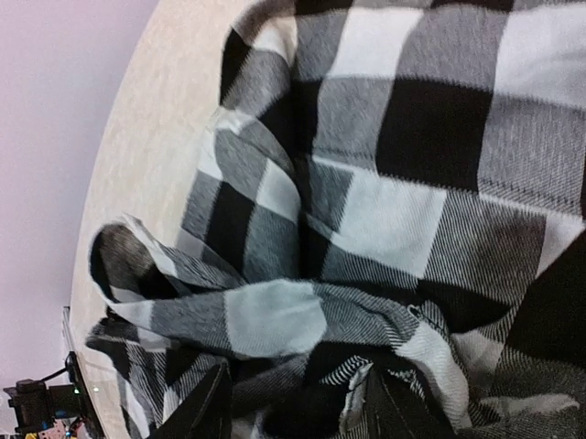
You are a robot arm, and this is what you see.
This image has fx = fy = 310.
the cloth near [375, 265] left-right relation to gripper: right
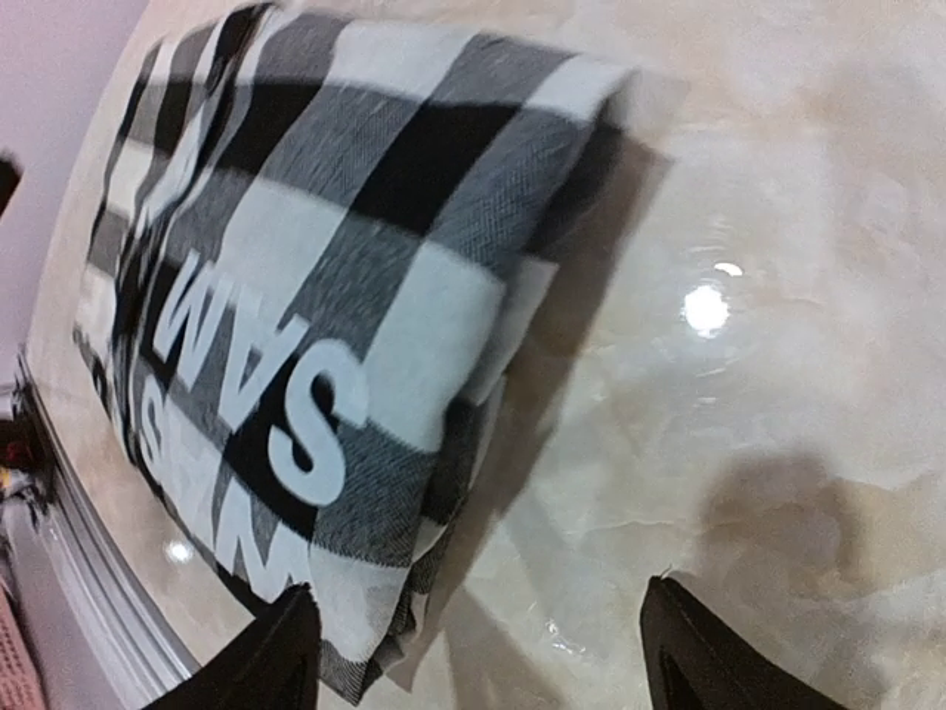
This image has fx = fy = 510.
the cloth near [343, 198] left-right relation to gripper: left
